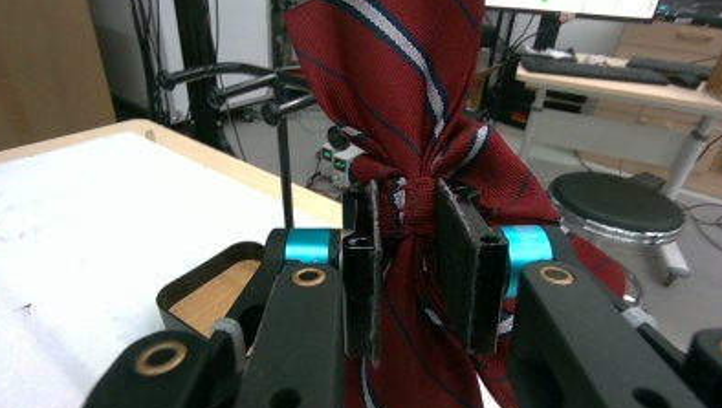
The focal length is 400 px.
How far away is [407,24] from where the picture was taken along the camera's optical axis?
82 millimetres

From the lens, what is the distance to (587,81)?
3.834 feet

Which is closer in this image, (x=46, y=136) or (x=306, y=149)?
(x=46, y=136)

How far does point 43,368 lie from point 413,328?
1.003 feet

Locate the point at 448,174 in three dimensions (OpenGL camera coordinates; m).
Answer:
(0.022, 0.008, -0.102)

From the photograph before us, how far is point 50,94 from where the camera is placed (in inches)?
64.52

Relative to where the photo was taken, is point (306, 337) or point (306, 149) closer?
point (306, 337)

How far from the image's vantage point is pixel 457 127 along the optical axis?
0.10m

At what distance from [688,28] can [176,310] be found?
234.4 centimetres

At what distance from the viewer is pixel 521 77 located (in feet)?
3.94

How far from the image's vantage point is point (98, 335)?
30.2 cm

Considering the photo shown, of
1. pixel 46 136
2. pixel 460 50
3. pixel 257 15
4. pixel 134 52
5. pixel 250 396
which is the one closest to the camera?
pixel 250 396

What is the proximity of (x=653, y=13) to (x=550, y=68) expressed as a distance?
429 mm

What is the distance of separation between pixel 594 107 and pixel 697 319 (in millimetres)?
939

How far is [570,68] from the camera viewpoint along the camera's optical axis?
1238mm

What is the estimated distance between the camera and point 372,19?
0.269 ft

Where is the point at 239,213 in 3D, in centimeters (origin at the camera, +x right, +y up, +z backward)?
(-13.8, -1.0, -45.5)
